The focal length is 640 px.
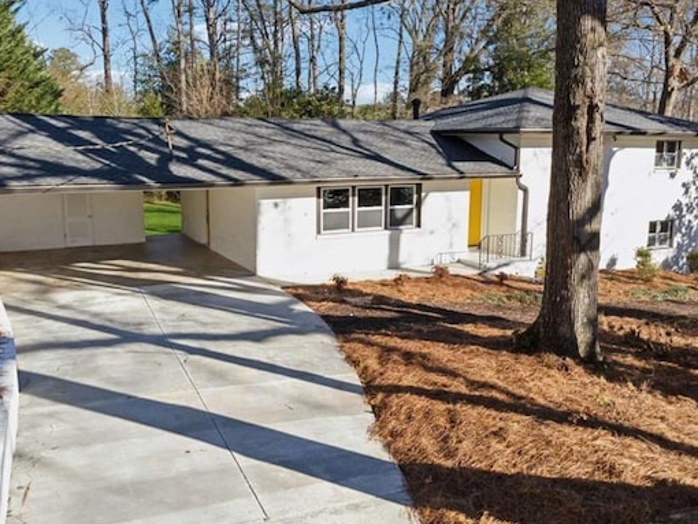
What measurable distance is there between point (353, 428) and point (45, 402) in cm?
334

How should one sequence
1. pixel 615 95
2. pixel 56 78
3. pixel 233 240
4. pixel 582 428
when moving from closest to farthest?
pixel 582 428 → pixel 233 240 → pixel 56 78 → pixel 615 95

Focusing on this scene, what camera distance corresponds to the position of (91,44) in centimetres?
3127

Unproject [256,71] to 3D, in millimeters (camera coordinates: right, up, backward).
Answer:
(-4564, 9394, -31236)

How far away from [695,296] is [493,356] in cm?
879

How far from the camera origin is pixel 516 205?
1595 cm

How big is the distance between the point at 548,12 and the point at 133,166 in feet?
69.9

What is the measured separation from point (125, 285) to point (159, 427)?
20.9 feet

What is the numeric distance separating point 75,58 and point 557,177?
33593mm

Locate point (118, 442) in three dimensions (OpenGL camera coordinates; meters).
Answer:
(-2.20, -1.72, -6.10)

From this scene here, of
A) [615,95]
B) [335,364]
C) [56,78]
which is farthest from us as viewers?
[615,95]

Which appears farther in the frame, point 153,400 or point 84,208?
point 84,208

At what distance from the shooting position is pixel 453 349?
868 cm

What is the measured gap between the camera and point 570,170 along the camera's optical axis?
315 inches

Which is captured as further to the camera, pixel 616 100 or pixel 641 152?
pixel 616 100

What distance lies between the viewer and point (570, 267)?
8144mm

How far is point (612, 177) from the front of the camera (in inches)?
665

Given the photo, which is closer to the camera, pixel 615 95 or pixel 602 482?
pixel 602 482

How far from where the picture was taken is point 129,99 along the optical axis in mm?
31600

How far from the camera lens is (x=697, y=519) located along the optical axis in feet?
15.9

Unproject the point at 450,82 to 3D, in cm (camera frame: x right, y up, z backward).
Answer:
(471, 831, -2952)

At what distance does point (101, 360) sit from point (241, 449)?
3.11 m

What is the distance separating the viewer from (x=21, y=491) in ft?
17.1
